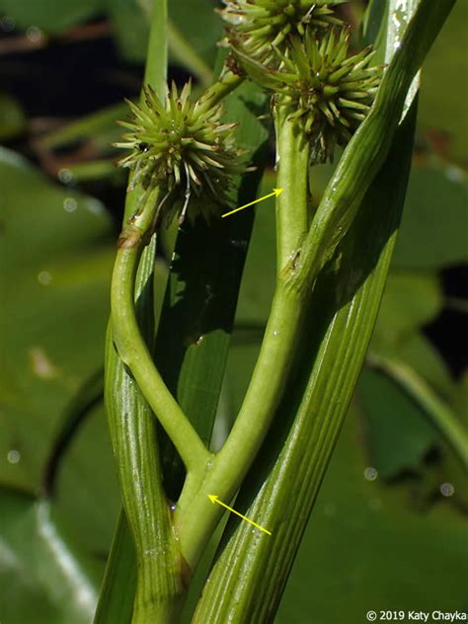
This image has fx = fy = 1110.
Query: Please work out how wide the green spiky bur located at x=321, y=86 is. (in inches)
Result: about 0.6in
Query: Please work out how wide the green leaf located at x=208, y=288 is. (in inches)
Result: about 0.4in
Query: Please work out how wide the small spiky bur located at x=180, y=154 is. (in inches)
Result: about 0.7in
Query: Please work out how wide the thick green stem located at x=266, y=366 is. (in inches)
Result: about 0.2in
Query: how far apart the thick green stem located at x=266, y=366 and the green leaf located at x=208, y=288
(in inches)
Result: about 1.0in
